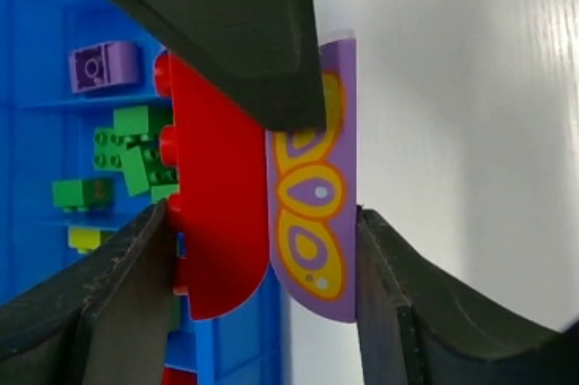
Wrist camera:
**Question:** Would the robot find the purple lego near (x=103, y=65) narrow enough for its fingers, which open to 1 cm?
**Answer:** no

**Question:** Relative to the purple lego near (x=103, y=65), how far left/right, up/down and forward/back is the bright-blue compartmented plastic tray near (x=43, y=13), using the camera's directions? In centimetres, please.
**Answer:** left 4.7 cm / up 4.0 cm / forward 0.7 cm

